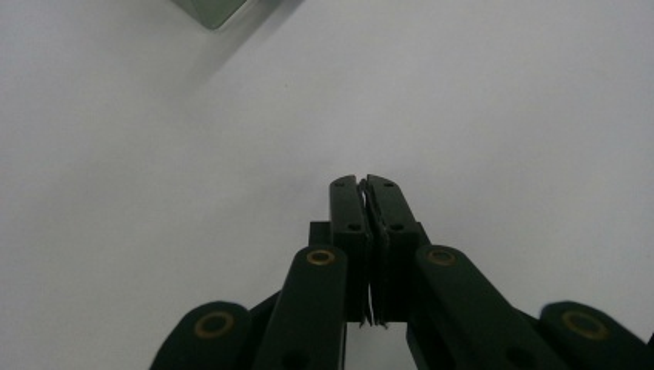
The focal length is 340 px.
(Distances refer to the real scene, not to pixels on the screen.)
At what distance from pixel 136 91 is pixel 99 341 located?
9.2cm

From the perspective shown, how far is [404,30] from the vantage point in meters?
0.141

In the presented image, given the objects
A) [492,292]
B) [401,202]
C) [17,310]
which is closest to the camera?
[492,292]

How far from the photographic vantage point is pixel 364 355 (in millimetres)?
120

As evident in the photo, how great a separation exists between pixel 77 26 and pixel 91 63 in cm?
1.7

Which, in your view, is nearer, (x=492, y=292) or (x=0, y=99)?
(x=492, y=292)

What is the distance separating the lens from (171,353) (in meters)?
0.050

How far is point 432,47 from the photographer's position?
14.0 centimetres

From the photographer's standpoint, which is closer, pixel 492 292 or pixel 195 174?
pixel 492 292

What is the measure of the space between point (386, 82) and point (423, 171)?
0.039m

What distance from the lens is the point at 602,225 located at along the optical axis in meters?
0.133

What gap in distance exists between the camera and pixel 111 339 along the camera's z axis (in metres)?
0.115

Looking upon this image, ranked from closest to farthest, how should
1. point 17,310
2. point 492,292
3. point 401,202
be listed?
point 492,292, point 401,202, point 17,310

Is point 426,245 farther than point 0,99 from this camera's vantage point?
No

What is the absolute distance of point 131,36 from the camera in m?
0.133

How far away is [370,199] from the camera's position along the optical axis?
3.68 inches

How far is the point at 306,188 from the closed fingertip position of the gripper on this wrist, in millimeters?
23

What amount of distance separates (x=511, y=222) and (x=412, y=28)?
0.089m

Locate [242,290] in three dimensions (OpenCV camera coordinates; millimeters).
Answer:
(-30, 38, 120)

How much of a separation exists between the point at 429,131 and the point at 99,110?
129 millimetres

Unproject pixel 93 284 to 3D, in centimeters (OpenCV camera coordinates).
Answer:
(-8.3, 3.5, 11.8)

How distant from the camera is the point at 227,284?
0.120m

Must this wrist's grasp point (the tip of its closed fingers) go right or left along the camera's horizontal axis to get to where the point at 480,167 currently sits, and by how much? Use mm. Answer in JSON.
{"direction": "right", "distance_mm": 52}

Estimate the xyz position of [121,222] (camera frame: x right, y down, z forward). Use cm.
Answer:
(-7.5, 1.4, 12.1)

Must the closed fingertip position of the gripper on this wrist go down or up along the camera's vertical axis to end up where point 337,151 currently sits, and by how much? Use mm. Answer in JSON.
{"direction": "up", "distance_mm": 20}

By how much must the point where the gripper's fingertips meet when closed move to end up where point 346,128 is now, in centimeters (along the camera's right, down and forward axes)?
(-0.2, -3.0, 1.9)

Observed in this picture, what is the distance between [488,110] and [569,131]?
0.036m
